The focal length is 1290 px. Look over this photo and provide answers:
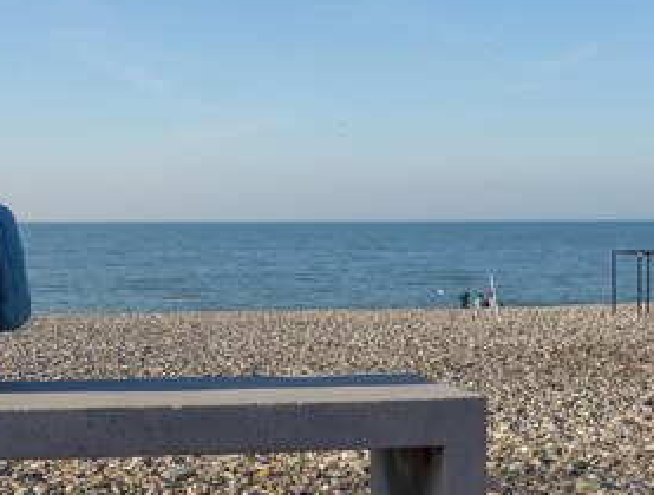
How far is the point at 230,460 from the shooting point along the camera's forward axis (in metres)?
8.21

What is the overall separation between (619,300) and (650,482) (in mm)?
37668

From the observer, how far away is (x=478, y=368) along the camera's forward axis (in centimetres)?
1632

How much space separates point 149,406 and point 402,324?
870 inches

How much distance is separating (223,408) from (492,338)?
17180 mm

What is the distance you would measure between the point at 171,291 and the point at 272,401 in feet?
156

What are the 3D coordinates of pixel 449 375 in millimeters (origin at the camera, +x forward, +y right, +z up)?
(15610, 1429, -1514)

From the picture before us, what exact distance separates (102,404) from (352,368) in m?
12.7

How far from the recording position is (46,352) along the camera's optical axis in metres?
18.8

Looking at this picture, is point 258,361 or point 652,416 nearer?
point 652,416

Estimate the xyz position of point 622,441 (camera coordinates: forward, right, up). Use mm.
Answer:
(9391, 2042, -1352)

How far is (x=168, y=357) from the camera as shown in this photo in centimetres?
1854

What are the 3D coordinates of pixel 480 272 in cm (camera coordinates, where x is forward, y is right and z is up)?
(6869, 791, -126)

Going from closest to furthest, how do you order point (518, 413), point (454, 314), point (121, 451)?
point (121, 451) < point (518, 413) < point (454, 314)

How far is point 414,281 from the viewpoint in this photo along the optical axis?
2388 inches

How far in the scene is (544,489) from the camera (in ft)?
24.2

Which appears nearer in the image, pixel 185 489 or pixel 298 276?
pixel 185 489

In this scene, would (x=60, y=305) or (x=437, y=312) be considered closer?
(x=437, y=312)

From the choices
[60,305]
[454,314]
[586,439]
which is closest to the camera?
[586,439]

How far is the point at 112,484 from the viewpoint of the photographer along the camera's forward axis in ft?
24.2

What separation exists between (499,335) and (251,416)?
58.2ft

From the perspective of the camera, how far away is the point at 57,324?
2650 cm

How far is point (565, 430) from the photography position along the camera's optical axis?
9974 mm
